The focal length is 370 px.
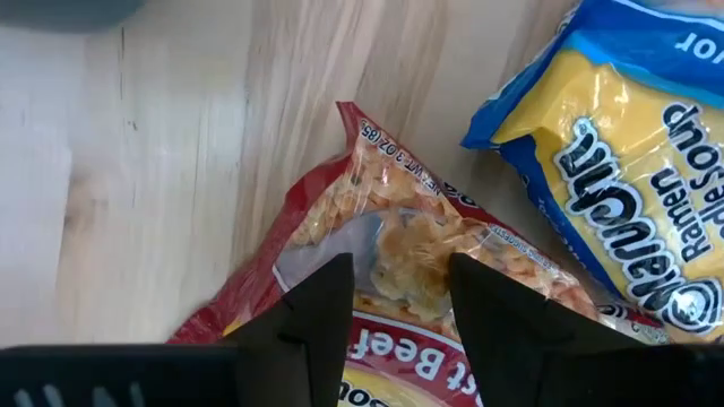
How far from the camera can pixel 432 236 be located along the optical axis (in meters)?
0.106

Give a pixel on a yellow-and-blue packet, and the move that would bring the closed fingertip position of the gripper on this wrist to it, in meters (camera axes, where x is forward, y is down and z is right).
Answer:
(617, 182), offset (0.000, -0.026, 0.066)

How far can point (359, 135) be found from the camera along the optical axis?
111 millimetres

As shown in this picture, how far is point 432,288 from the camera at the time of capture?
0.346ft

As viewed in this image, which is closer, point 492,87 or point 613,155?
point 613,155

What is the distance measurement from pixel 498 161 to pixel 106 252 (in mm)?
159

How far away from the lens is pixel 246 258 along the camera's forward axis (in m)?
0.149

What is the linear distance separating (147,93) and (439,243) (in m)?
0.111

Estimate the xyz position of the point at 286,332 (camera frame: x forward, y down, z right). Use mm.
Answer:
(61, 21, -13)

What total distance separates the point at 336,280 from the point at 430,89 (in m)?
0.091

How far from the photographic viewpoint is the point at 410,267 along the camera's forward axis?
105mm

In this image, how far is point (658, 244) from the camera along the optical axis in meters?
0.115

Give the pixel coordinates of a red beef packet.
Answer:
[396, 242]

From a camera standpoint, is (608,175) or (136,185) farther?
(136,185)

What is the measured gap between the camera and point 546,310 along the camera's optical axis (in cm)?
6.9

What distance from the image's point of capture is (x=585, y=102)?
10.3 cm

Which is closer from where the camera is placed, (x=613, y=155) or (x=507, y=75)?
(x=613, y=155)

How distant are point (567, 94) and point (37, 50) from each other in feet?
0.543

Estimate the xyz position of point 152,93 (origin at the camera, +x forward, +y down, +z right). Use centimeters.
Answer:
(12.7, -4.0, -7.4)
